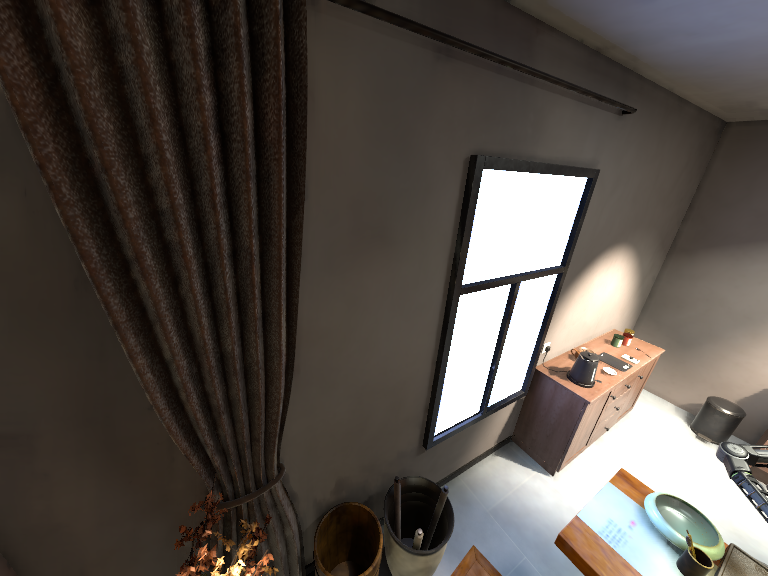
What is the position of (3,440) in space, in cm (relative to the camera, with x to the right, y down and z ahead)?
(-97.0, 38.9, 74.4)

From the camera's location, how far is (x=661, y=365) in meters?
3.226

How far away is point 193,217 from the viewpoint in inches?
29.89

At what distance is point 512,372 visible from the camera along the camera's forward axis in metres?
2.131

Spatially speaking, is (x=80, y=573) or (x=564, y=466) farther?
(x=564, y=466)

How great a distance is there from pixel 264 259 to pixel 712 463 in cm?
395.2

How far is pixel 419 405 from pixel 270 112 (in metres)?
1.532

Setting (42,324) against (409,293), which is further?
(409,293)

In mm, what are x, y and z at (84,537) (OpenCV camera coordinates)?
(-965, 804, 940)

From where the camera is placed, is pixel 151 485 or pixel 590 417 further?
pixel 590 417

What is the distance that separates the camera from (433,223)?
4.043 feet

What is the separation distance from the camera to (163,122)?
2.044 ft

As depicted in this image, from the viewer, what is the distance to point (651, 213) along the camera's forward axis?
7.994 feet

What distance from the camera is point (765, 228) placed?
2.497 metres

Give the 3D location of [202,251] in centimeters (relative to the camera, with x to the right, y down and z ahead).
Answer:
(-50.1, -10.1, 80.6)

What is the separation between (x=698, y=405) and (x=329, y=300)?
4.123m

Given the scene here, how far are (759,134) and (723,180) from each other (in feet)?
1.239

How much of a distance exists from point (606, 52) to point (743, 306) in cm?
287.2

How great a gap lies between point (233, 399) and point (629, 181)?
8.802 ft

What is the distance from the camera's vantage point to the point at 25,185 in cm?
61.1

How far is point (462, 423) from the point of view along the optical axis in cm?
196.9

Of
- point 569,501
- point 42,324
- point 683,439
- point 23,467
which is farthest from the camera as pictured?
point 683,439

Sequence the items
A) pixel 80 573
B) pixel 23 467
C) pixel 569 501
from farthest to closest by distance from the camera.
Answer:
1. pixel 569 501
2. pixel 80 573
3. pixel 23 467
